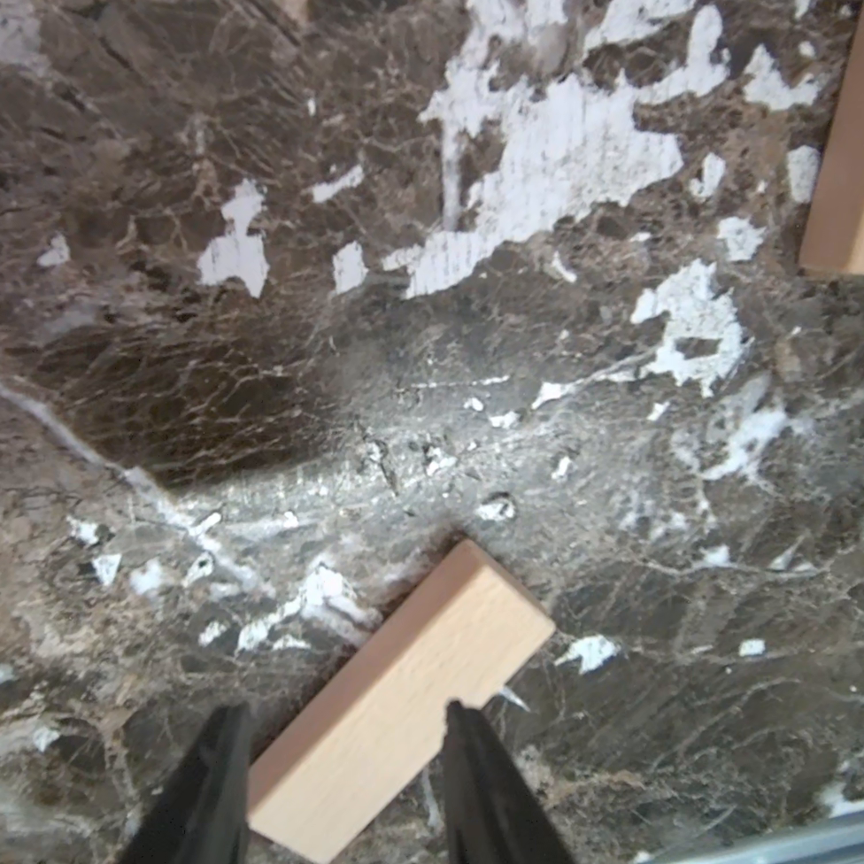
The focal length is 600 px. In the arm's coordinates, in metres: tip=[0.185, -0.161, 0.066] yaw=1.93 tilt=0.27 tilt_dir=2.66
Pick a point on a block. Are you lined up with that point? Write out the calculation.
Block: pixel (469, 624)
Where the gripper would land: (305, 553)
Gap right in the picture ≈ 0.038 m
Gap up in the picture ≈ -0.014 m
Picture right, in the arm's axes = (cos(yaw), sin(yaw)) = (cos(1.93), sin(1.93)) = (-0.352, 0.936)
Picture up, in the arm's axes = (-sin(yaw), cos(yaw)) = (-0.936, -0.352)
Move = gap right × picture right + gap up × picture up = 0.038 × (-0.352, 0.936) + (-0.014) × (-0.936, -0.352) = (0.000, 0.040) m
New position = tip + move = (0.185, -0.161) + (0.000, 0.040) = (0.185, -0.121) m
Distance to move = √(0.000² + 0.040²) = 0.040 m
Lined up (within 0.02 m)? 0.040 ≥ 0.02, so no
